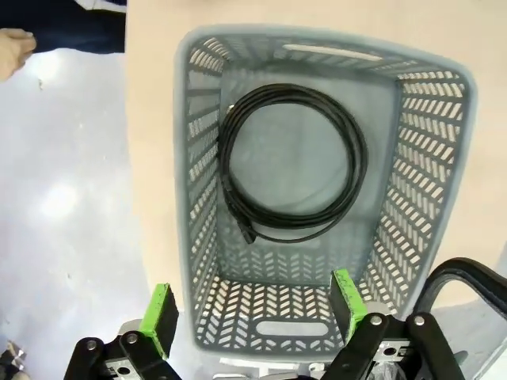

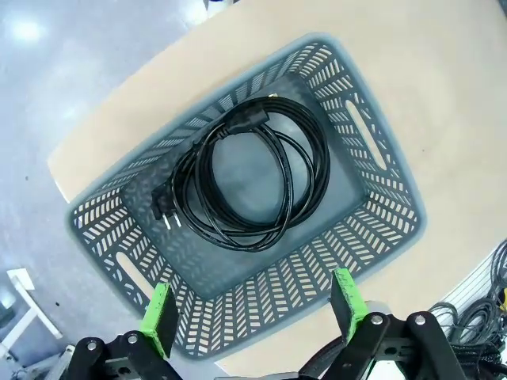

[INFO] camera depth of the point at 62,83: 995 mm
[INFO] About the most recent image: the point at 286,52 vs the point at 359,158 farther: the point at 359,158
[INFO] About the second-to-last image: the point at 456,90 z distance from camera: 178 mm
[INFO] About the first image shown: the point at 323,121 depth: 294 mm
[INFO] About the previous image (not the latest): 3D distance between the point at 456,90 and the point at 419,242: 143 mm
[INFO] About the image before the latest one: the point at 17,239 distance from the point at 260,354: 1871 mm
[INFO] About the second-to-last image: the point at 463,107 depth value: 175 mm
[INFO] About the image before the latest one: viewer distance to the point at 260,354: 276 mm
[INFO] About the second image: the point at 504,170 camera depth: 390 mm
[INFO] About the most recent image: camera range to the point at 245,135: 338 mm
